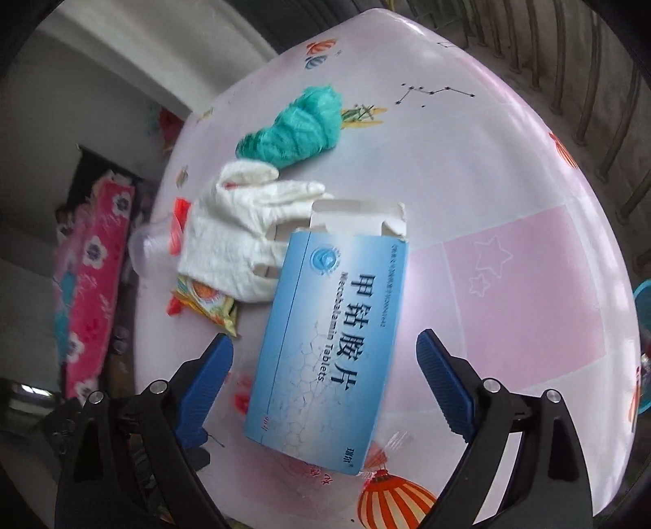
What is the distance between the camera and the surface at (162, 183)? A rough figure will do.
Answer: 41cm
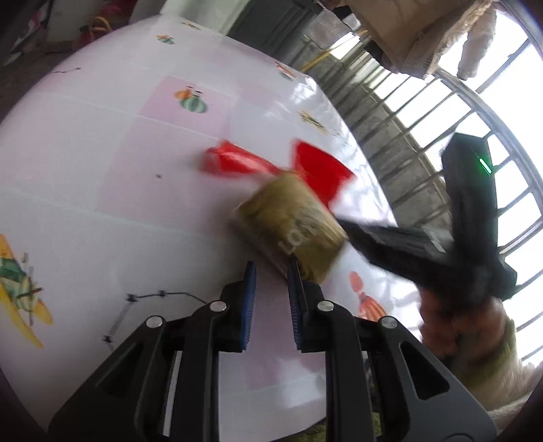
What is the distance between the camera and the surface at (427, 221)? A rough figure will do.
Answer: 74cm
